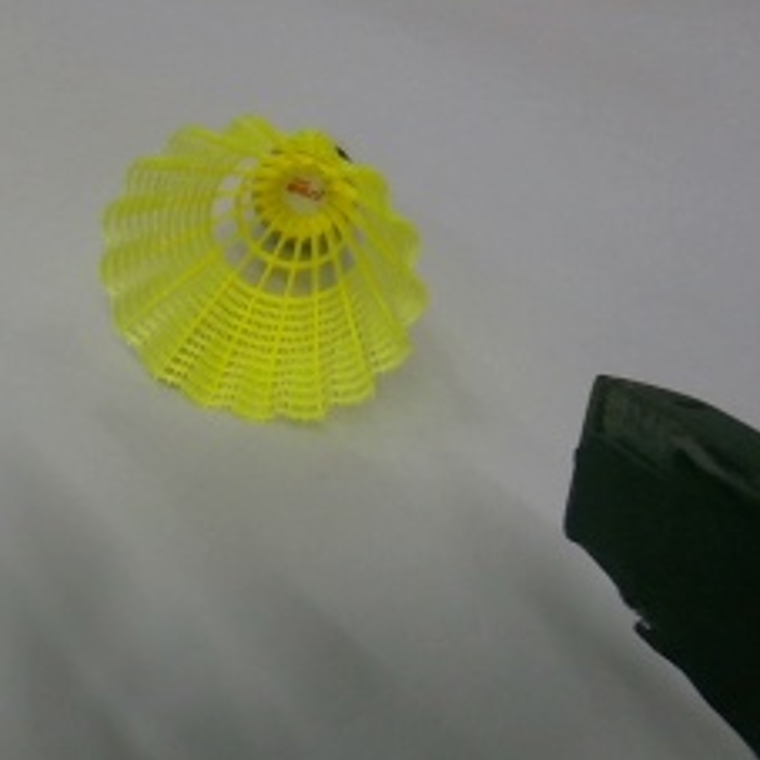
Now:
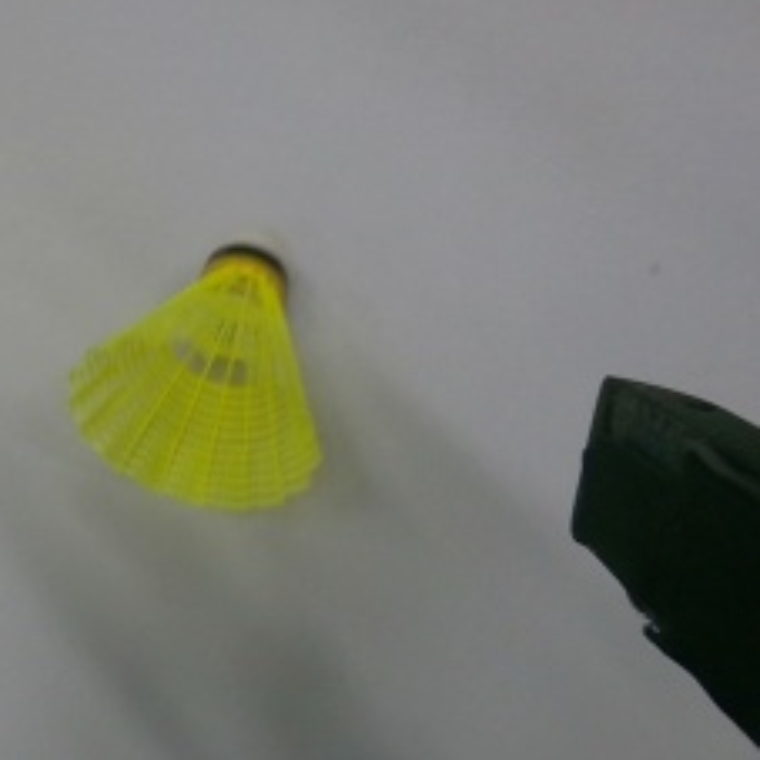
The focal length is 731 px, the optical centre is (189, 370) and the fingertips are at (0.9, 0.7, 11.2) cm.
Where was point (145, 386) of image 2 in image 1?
[191, 281]
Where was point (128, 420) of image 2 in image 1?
[171, 316]
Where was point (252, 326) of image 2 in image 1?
[317, 228]
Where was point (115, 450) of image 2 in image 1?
[155, 349]
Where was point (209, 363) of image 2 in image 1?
[268, 268]
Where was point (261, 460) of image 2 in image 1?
[321, 369]
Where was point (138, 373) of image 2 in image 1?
[183, 262]
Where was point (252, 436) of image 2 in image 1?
[312, 345]
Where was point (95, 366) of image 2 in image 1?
[132, 253]
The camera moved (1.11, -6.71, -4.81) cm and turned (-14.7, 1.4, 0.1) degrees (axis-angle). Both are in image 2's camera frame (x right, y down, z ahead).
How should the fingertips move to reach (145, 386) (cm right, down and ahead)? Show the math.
Same point in image 1: (191, 281)
Lens distortion: small
Corrected for the turn = (191, 281) rotated by (14.7, -1.4, -0.1) degrees = (172, 80)
Parallax in y = 80 - 386 = -306 px
Pixels from centre = 80 - 370 = -290 px
Depth = (focal length × move down - pixels from centre × move ahead) / parallax = (731 × (-6.71) - (-290) × (-4.81)) / (-306) = (-4905.01 - 1394.9) / (-306) = -6299.91 / (-306) = 20.6 cm
Right of the camera = (x - centre x) × depth / focal length = (145 - 189) × 20.6 / 731 = -1.2 cm
Down from the camera = (y - centre y) × depth / focal length = (386 - 370) × 20.6 / 731 = 0.5 cm
Offset = (right, down, depth) - fingertips = (-1.2, 0.5, 20.6) - (0.9, 0.7, 11.2) = (-2.1, -0.2, 9.4) cm
Between the fingers? no
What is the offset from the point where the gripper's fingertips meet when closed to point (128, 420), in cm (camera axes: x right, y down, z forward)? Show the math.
Same point in image 1: (171, 316)
Lens distortion: small
Corrected for the turn = (171, 316) rotated by (14.7, -1.4, -0.1) degrees = (151, 119)
Parallax in y = 119 - 420 = -301 px
Pixels from centre = 119 - 370 = -251 px
Depth = (focal length × move down - pixels from centre × move ahead) / parallax = (731 × (-6.71) - (-251) × (-4.81)) / (-301) = (-4905.01 - 1207.31) / (-301) = -6112.32 / (-301) = 20.3 cm
Right of the camera = (x - centre x) × depth / focal length = (128 - 189) × 20.3 / 731 = -1.7 cm
Down from the camera = (y - centre y) × depth / focal length = (420 - 370) × 20.3 / 731 = 1.4 cm
Offset = (right, down, depth) - fingertips = (-1.7, 1.4, 20.3) - (0.9, 0.7, 11.2) = (-2.6, 0.7, 9.1) cm
Between the fingers? no
